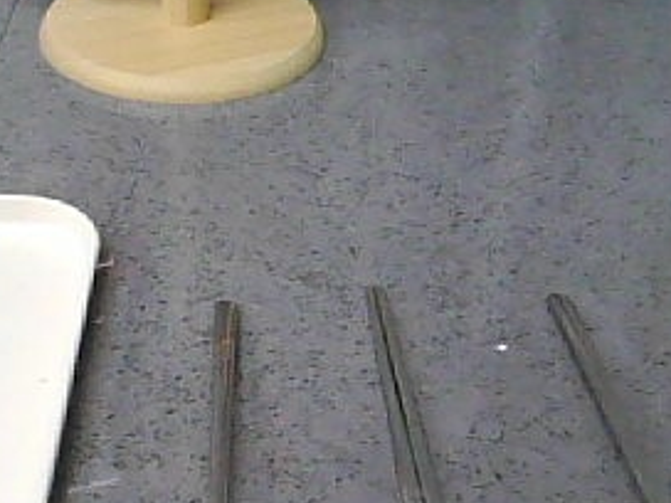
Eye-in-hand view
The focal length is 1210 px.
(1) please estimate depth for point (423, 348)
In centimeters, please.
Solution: ~44.6 cm
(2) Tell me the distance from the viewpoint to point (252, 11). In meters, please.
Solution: ~0.645 m
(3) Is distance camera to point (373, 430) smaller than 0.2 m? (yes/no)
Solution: No
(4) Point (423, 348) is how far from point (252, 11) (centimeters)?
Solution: ~26.9 cm
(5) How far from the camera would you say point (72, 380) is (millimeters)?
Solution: ~419 mm
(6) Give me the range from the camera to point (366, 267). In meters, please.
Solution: ~0.483 m
